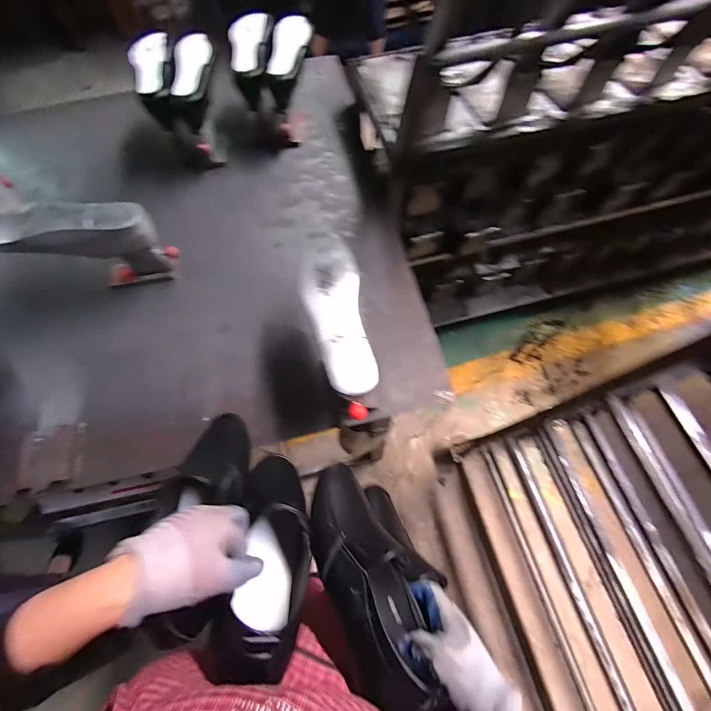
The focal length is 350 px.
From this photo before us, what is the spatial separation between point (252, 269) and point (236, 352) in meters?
0.199

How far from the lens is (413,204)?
94.3cm

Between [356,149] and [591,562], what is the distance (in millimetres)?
1448

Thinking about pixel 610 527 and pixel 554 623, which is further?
pixel 610 527

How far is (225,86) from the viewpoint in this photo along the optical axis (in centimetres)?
89.7

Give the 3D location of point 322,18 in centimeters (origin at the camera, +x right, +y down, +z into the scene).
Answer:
(-18.6, -187.5, 192.2)

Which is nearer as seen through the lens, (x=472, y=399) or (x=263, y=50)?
(x=263, y=50)

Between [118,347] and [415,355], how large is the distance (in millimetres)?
600

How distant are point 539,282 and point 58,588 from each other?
156.3 centimetres

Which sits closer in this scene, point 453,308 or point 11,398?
point 11,398

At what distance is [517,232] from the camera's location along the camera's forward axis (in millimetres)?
1141

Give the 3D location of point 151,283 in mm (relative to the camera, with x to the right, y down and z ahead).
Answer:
(-456, -161, 771)

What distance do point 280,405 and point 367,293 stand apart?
30.6cm

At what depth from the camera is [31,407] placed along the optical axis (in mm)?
672

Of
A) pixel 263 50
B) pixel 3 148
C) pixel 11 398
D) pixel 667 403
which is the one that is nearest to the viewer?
pixel 667 403

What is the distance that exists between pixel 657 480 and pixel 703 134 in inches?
43.68

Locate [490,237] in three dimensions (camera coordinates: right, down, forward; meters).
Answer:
(0.442, -0.386, 1.132)

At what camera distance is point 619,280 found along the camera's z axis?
4.650 ft

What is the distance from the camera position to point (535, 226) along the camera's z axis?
45.43 inches

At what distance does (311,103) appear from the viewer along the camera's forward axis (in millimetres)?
992

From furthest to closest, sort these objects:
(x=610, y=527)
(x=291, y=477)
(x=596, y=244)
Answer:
(x=596, y=244) > (x=610, y=527) > (x=291, y=477)

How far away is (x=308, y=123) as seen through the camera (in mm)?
985

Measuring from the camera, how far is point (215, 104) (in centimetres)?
89.7
